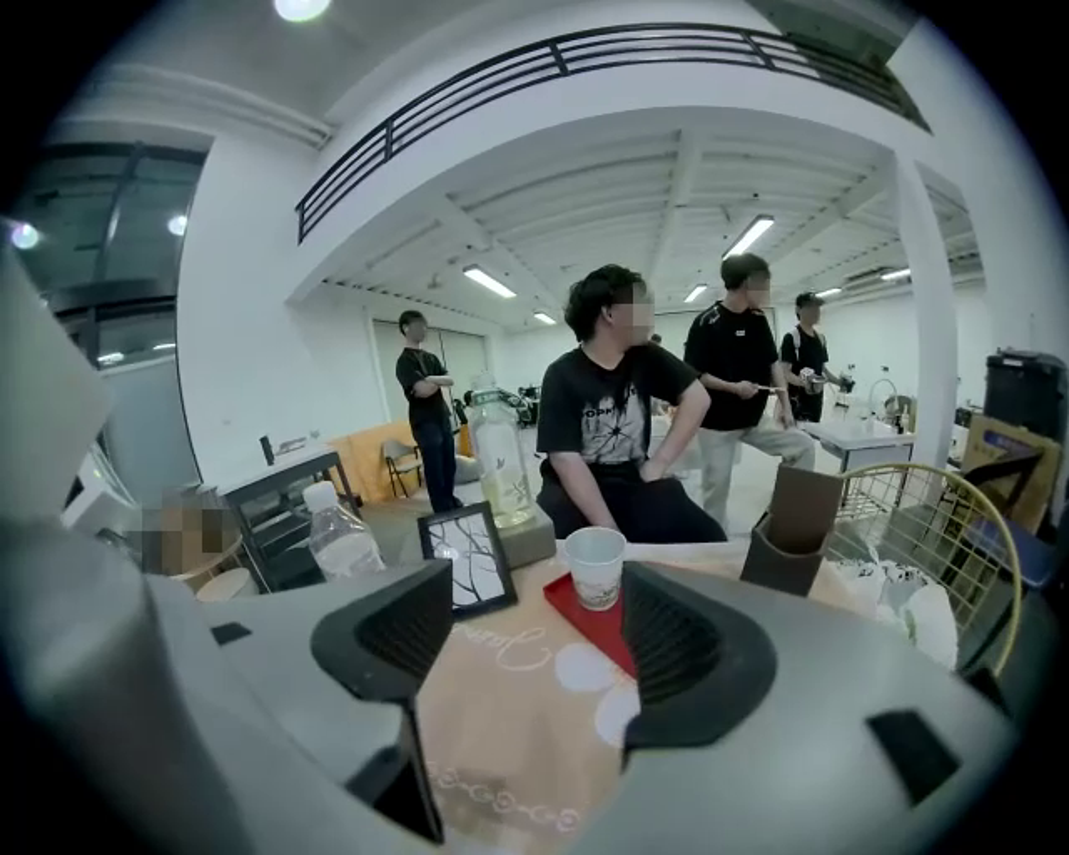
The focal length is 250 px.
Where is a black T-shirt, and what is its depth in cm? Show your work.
Pixel: (592, 411)
Opposite edges: (550, 367), (649, 429)
Apparent size = sqrt((649 - 550)^2 + (429 - 367)^2) = 117 px
True size: about 36.0 cm
Distance from the camera = focal length * true size / apparent size = 250 * 36.0 / 117 = 76.9 cm
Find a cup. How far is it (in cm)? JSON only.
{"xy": [592, 550], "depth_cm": 30.0}
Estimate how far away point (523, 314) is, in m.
4.513
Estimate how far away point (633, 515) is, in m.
0.641
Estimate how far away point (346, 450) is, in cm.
239.9
